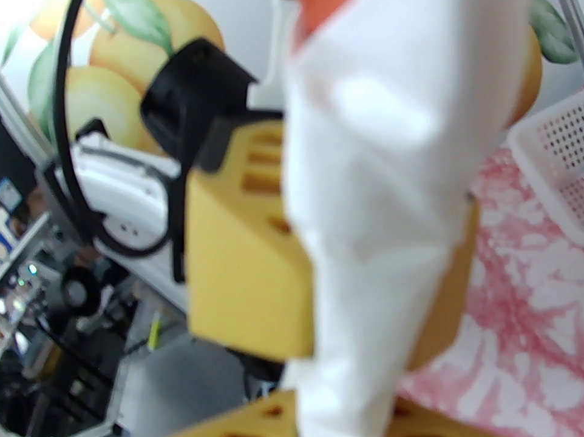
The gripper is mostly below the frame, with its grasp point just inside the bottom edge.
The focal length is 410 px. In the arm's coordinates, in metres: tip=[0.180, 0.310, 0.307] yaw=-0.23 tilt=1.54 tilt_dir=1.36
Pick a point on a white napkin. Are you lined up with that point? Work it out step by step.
White napkin: at (401, 90)
Where the gripper would land if lowered vertically: (348, 412)
Offset right in the picture ~ 0.044 m
Offset up in the picture ~ -0.011 m (measured in the arm's xy plane; from this camera angle, the point appears above the landing spot)
Picture right, in the arm's axes = (cos(yaw), sin(yaw)) = (cos(-0.23), sin(-0.23)) = (0.974, -0.228)
Picture up, in the arm's axes = (-sin(yaw), cos(yaw)) = (0.228, 0.974)
Move = offset right * picture right + offset up * picture up = 0.044 * (0.974, -0.228) + (-0.011) * (0.228, 0.974) = (0.040, -0.021) m
Target = tip + move = (0.180, 0.310) + (0.040, -0.021) = (0.220, 0.289) m
Length of the move = sqrt(0.040**2 + (-0.021)**2) = 0.045 m
Lined up (within 0.02 m)? 0.045 >= 0.02, so no
